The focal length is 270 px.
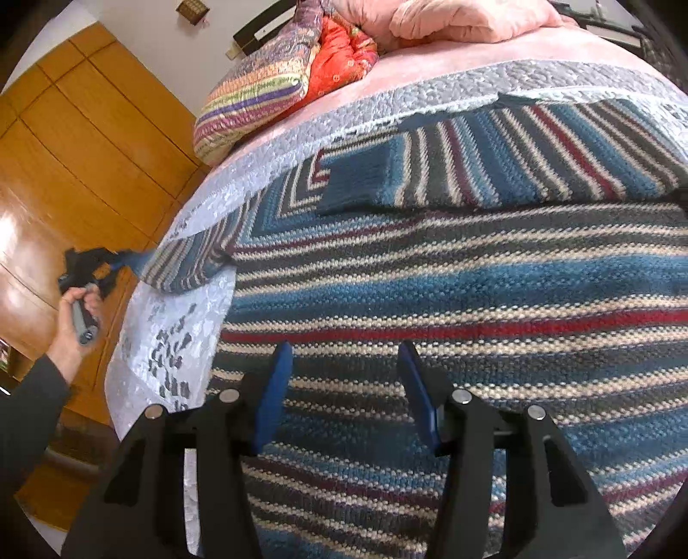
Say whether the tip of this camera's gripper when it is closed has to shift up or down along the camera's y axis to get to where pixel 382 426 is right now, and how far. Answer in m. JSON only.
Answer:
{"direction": "down", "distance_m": 0.049}

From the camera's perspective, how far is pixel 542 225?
0.143m

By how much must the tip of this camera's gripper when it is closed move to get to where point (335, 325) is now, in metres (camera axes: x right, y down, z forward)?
(-0.010, -0.005, 0.061)

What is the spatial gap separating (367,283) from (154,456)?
6.76 inches

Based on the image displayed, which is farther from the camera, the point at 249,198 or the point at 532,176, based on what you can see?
the point at 249,198

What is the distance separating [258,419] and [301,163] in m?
0.367

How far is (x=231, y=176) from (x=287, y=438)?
0.617 meters

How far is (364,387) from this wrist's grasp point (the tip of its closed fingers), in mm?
42

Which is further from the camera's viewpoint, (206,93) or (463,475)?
(206,93)

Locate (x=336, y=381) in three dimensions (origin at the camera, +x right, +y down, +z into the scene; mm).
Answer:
(-8, 66, 168)

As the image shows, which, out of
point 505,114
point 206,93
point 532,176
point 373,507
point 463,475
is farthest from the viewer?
point 206,93

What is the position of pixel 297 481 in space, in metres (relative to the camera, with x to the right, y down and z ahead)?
(-0.034, 0.137, 0.140)

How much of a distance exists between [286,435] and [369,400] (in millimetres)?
70

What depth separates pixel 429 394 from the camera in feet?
0.252

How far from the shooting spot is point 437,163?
21.9cm

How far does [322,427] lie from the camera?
0.511 feet

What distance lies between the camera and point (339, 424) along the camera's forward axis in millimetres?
151

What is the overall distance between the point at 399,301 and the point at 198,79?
2.433 meters

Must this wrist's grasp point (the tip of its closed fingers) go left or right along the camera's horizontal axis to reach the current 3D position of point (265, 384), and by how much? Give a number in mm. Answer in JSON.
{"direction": "left", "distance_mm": 29}

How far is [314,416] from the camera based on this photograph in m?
0.163

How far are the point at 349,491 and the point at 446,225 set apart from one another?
195 millimetres

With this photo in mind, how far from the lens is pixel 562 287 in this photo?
11.9 cm

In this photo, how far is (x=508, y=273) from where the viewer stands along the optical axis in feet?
0.472

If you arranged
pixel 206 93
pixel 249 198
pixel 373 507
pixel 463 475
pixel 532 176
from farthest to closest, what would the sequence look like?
pixel 206 93 → pixel 249 198 → pixel 532 176 → pixel 373 507 → pixel 463 475

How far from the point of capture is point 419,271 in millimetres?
180

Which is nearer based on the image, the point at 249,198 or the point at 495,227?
the point at 495,227

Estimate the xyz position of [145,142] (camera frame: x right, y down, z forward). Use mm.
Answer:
(-1592, -1094, 1388)
